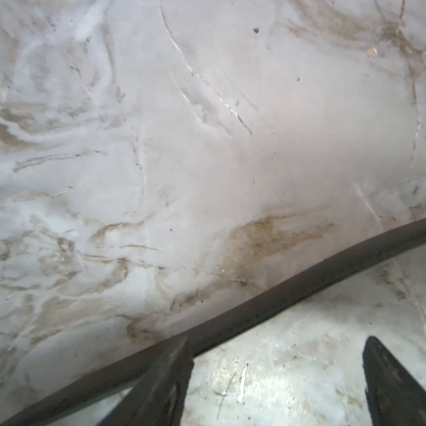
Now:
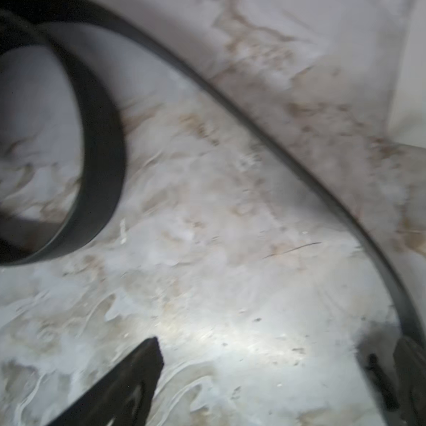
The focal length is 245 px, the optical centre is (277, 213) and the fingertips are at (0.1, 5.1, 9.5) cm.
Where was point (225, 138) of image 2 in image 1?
[416, 293]
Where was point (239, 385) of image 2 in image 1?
out of view
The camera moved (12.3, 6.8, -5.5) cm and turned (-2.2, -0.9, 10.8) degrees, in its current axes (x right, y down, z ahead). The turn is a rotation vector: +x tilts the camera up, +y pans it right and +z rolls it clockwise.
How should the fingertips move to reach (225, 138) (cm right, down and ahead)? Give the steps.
Same point in image 1: (416, 293)
Lens distortion: small
Corrected for the turn = (416, 293) rotated by (2.2, 0.9, -10.8) degrees = (431, 256)
Disparity in x = 431 - 225 = 206 px
Pixels from centre = 431 - 277 = 154 px
Depth = (focal length · move right - pixels from centre · move ahead) / disparity = (245 · 12.3 - 154 · (-5.5)) / 206 = (3013.5 - (-847)) / 206 = 3860.5 / 206 = 18.7 cm
Right of the camera ≈ -4.0 cm
Down from the camera ≈ -5.3 cm
From the fingertips = (right, down, depth) - fingertips = (-4.0, -5.3, 18.7) - (0.1, 5.1, 9.5) = (-4.1, -10.4, 9.2) cm
Would closing now pinch that exact spot? no
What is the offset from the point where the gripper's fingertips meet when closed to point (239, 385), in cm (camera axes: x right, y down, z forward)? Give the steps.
Same point in image 1: out of view, so can't triangulate
Estimated depth ≈ 18.6 cm
Right of the camera ≈ -2.9 cm
Down from the camera ≈ 12.3 cm
From the fingertips = (right, down, depth) - fingertips = (-2.9, 12.3, 18.6) - (0.1, 5.1, 9.5) = (-3.0, 7.2, 9.1) cm
Would closing now pinch that exact spot? no
